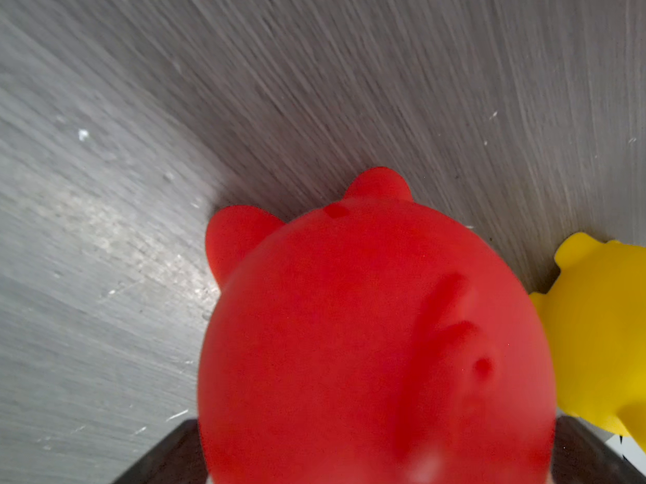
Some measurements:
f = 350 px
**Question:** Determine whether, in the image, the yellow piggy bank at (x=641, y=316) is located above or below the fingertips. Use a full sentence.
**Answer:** In the image, the yellow piggy bank at (x=641, y=316) is above the fingertips.

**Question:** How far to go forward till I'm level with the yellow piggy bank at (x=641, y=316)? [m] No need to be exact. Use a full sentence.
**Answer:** To be level with the yellow piggy bank at (x=641, y=316), the gripper must still advance 0.09 m.

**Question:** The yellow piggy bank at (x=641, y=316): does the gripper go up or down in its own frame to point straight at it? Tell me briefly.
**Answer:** It's down in the gripper's frame.

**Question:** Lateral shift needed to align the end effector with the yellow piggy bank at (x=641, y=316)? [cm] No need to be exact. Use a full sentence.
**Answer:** The arm's lateral step to align the jaws with the yellow piggy bank at (x=641, y=316) is 15 cm to the right.

